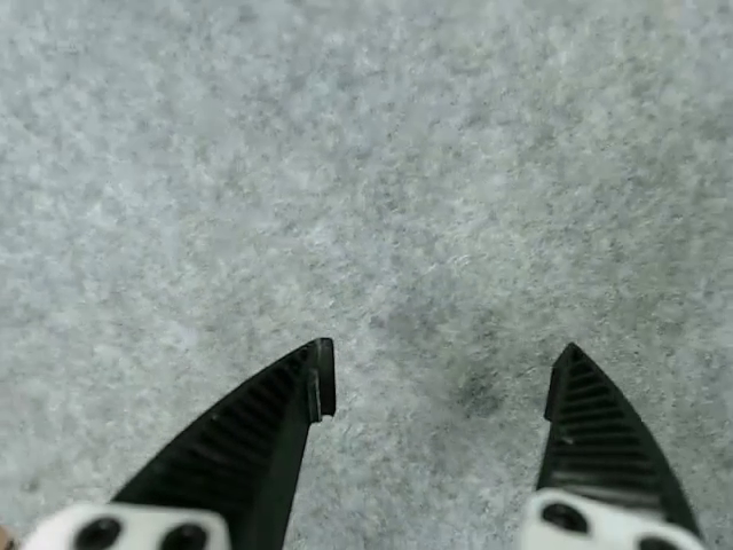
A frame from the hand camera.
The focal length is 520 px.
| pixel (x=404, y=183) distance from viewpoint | 14.5 cm. |
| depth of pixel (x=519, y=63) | 13.6 cm. |
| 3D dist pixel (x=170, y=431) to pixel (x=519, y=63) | 15.1 cm. |
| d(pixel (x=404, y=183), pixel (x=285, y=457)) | 8.0 cm. |
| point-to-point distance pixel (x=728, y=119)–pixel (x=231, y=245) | 14.1 cm. |
